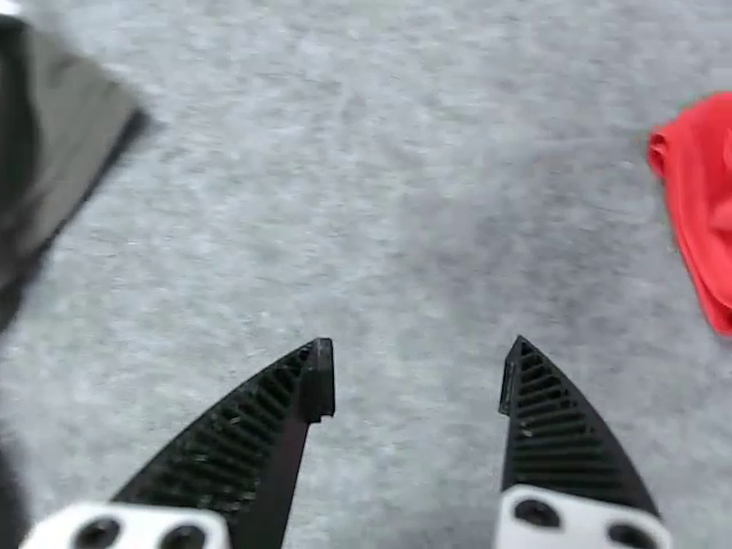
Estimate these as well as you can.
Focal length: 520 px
**Question:** What's the depth to the dark olive shirt seen at x=56, y=136?
**Answer:** It's 21.6 cm away.

**Question:** What's the camera's distance to the spot at pixel x=285, y=295?
**Answer:** Roughly 22.2 cm from the viewpoint.

**Question:** How far does the camera sit from the spot at pixel x=245, y=407?
**Answer:** Close to 10.5 cm.

**Question:** Give the depth of the spot at pixel x=113, y=109 relative to the camera.
**Answer:** 22.0 cm.

**Question:** Taking depth into account, what's the distance between the spot at pixel x=138, y=294 and the spot at pixel x=245, y=407?
**Answer:** approx 13.5 cm

